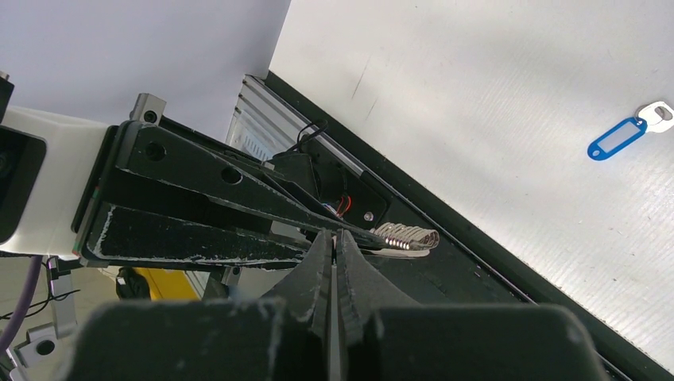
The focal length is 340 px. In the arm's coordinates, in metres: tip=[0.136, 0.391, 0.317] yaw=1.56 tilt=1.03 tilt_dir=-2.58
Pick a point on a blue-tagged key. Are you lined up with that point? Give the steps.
Blue-tagged key: at (628, 131)
Where the gripper would land if it went straight down: (519, 193)
Gap right in the picture: about 0.088 m
Gap up in the picture: about 0.061 m
Picture right, in the arm's axes = (cos(yaw), sin(yaw)) = (cos(1.56), sin(1.56)) = (0.011, 1.000)
Picture up, in the arm's axes = (-sin(yaw), cos(yaw)) = (-1.000, 0.011)
Move = gap right * picture right + gap up * picture up = 0.088 * (0.011, 1.000) + 0.061 * (-1.000, 0.011) = (-0.060, 0.089) m
Target = tip + move = (0.136, 0.391) + (-0.060, 0.089) = (0.076, 0.480) m
Length of the move = sqrt((-0.060)^2 + 0.089^2) = 0.107 m
Lined up (within 0.02 m)? 0.107 >= 0.02, so no
